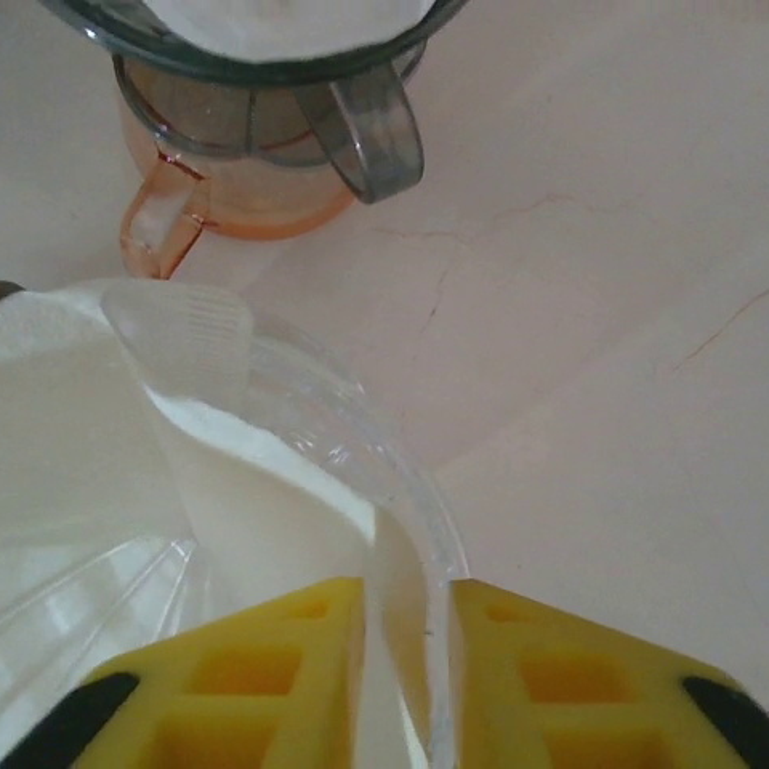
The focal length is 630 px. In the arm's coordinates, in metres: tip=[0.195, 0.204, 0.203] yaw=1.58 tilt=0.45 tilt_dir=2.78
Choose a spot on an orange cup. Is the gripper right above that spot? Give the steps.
Orange cup: pixel (212, 199)
Going straight down, the gripper lands at: (333, 437)
Error right in the image ≈ -0.048 m
Error up in the image ≈ 0.098 m
Image right, in the arm's axes = (cos(yaw), sin(yaw)) = (cos(1.58), sin(1.58)) = (-0.009, 1.000)
Image up, in the arm's axes = (-sin(yaw), cos(yaw)) = (-1.000, -0.009)
Move = error right × image right + error up × image up = -0.048 × (-0.009, 1.000) + 0.098 × (-1.000, -0.009) = (-0.098, -0.049) m
Goal = tip + move = (0.195, 0.204) + (-0.098, -0.049) = (0.097, 0.155) m
Distance to move = √((-0.098)² + (-0.049)²) = 0.110 m
Lined up (within 0.02 m)? 0.110 ≥ 0.02, so no
